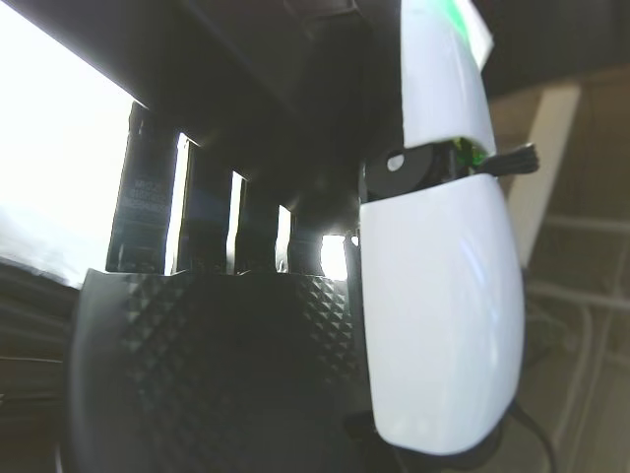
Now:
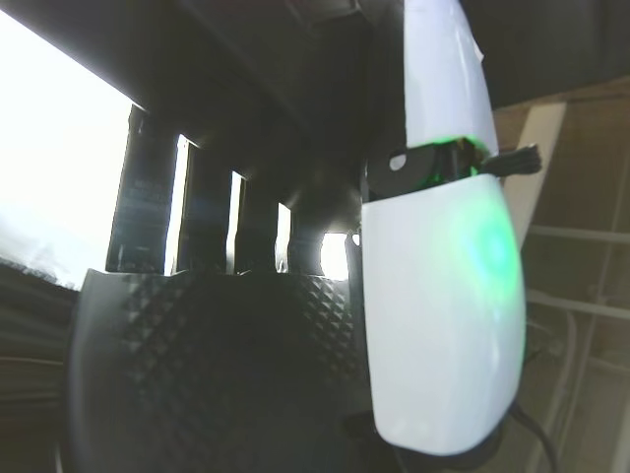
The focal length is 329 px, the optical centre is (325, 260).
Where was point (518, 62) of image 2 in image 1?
[529, 47]
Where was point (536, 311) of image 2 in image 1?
[551, 306]
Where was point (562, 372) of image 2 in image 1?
[577, 367]
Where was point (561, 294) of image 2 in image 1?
[576, 287]
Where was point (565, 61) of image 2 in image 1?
[579, 45]
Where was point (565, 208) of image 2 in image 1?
[580, 199]
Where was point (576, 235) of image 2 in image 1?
[592, 226]
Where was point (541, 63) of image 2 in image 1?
[554, 48]
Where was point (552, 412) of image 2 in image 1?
[567, 407]
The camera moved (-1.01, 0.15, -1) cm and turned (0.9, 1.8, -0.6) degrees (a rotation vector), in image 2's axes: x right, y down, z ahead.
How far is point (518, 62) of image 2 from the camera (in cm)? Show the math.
In image 1: (529, 47)
Lens distortion: too large to triangulate
Depth ≈ 78.8 cm
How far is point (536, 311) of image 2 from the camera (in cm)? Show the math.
In image 1: (551, 306)
Lens distortion: small
Corrected for the turn = (551, 306) rotated by (-0.9, -1.8, 0.6) degrees = (536, 313)
Disparity in y = 313 - 311 = 2 px, too small to triangulate
Depth ≈ 194.6 cm
